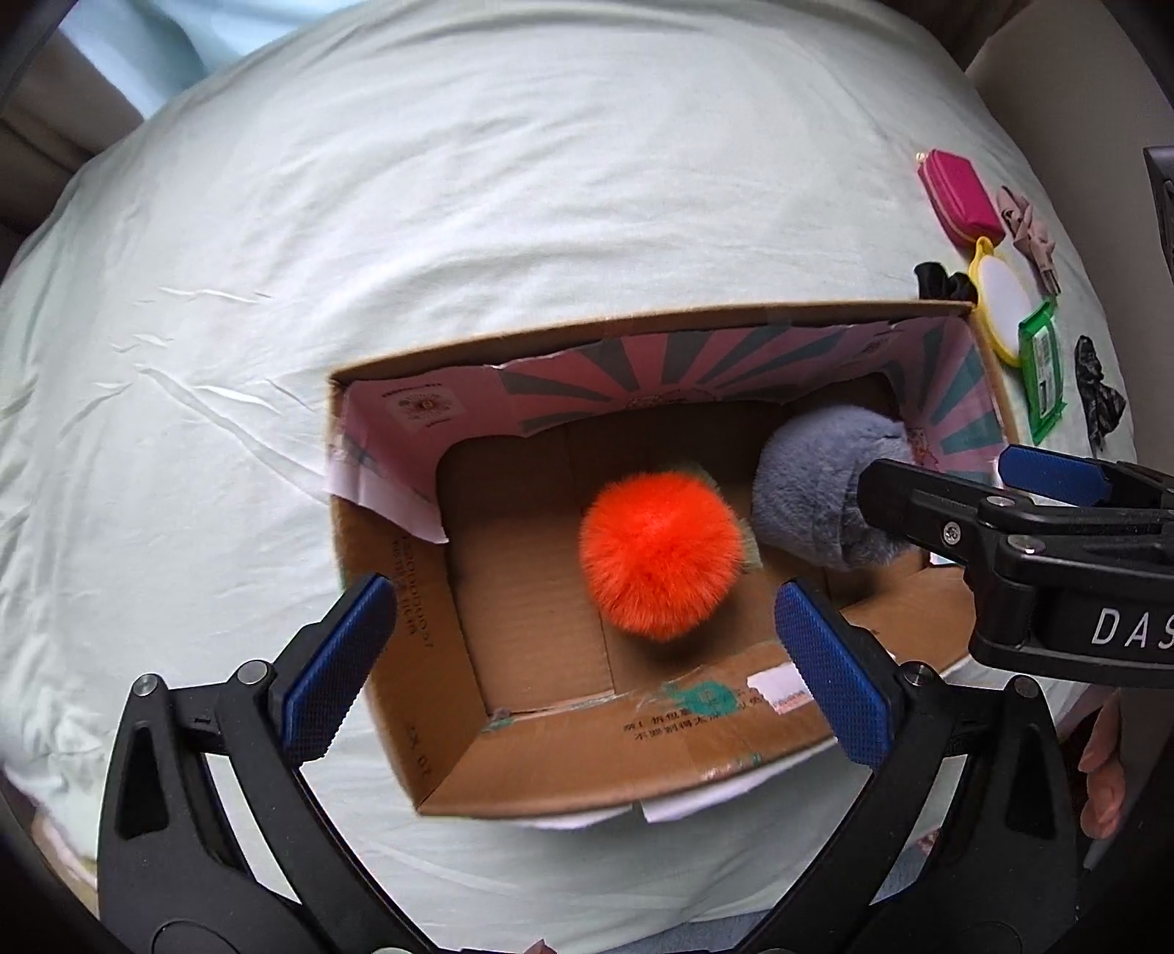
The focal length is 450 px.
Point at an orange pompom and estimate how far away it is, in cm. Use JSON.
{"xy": [658, 538], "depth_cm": 16.6}
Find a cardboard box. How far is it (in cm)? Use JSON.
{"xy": [511, 704], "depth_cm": 21.0}
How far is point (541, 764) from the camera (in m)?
0.144
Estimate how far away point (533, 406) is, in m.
0.201
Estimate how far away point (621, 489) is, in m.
0.182
